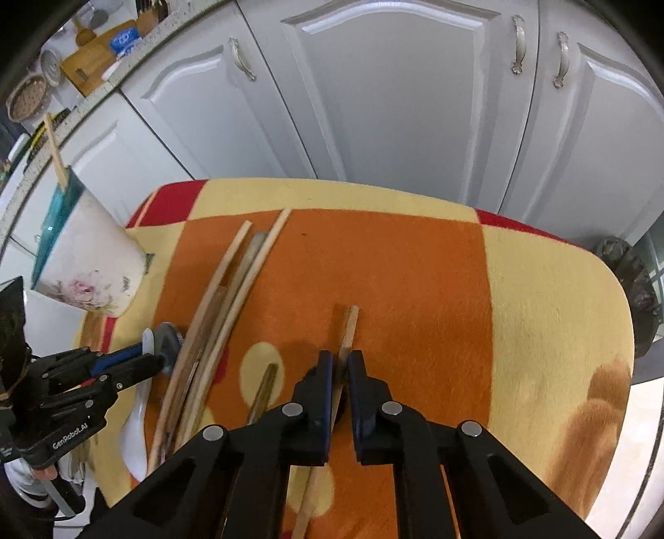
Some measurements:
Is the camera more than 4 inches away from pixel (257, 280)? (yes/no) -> yes
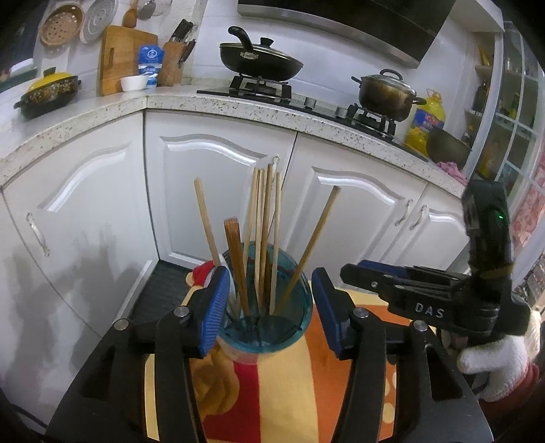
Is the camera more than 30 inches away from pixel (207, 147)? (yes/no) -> no
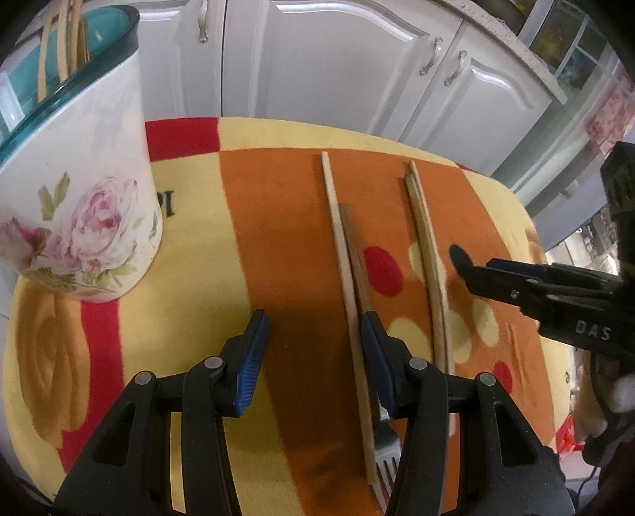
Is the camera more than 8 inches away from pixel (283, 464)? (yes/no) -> no
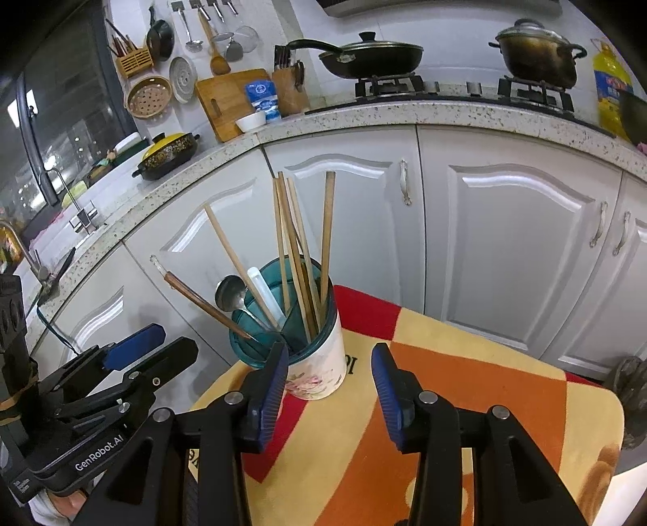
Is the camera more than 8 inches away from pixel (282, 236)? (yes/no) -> yes
